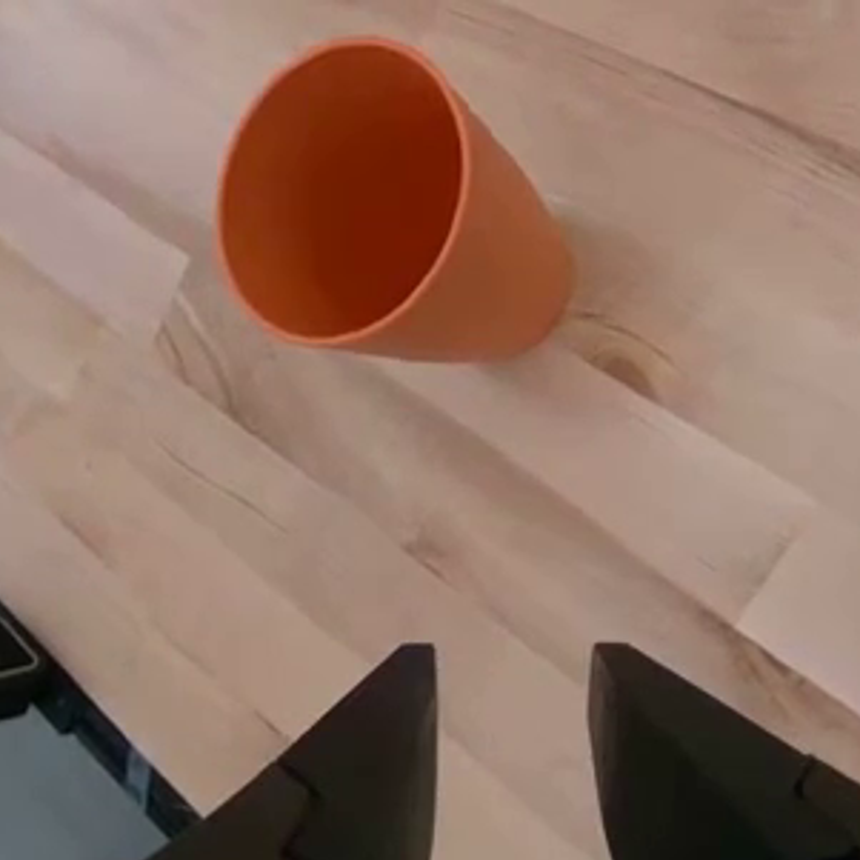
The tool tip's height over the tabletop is 0.197 m.
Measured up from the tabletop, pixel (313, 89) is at 0.097 m.
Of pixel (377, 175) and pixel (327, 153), pixel (377, 175) is lower.
